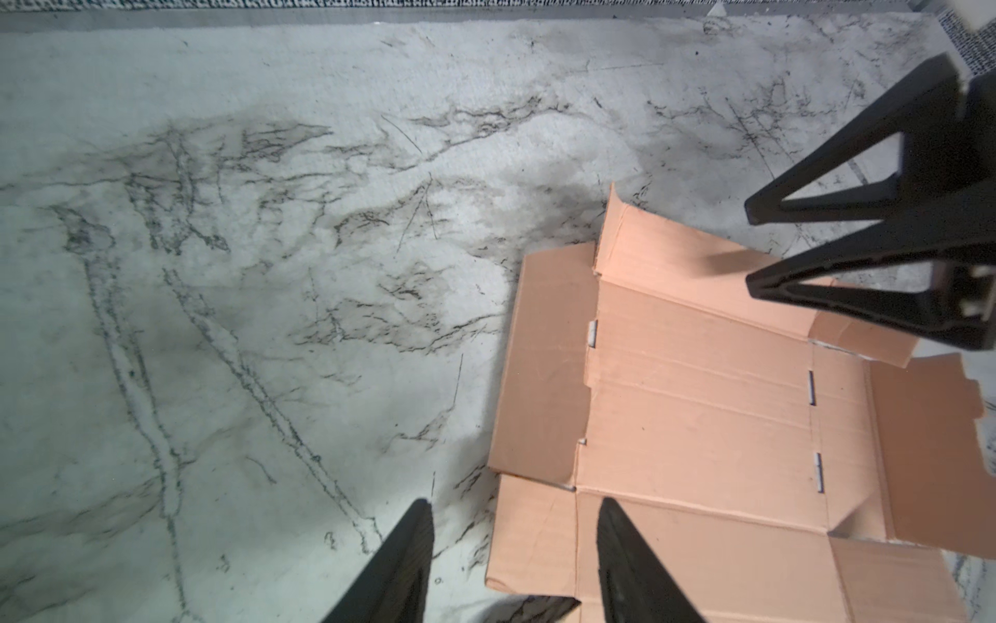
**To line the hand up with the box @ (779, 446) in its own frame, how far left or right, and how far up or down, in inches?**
Right by 6.0 inches, then down by 2.3 inches.

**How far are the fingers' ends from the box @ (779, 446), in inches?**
7.2 inches.

